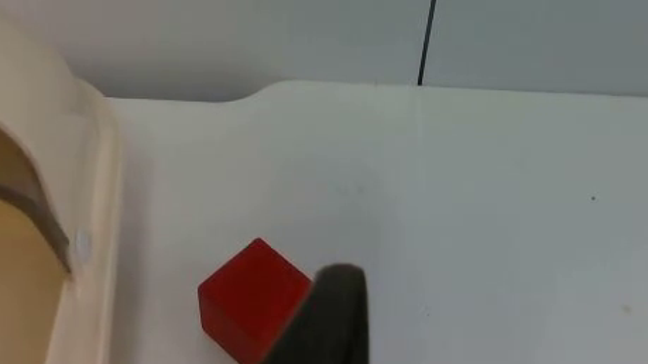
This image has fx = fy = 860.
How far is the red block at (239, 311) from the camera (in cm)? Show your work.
Physical span ≈ 6.5 cm
Endpoints: (215, 341), (284, 258)
Span in the image = √((284 - 215)² + (341 - 258)²) = 108 px
Distance from the camera = focal length × physical span / span in the image = 860 × 6.5 / 108 = 51.8 cm
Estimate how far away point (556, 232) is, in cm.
62.0
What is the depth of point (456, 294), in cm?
57.4
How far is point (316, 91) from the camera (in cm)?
69.5
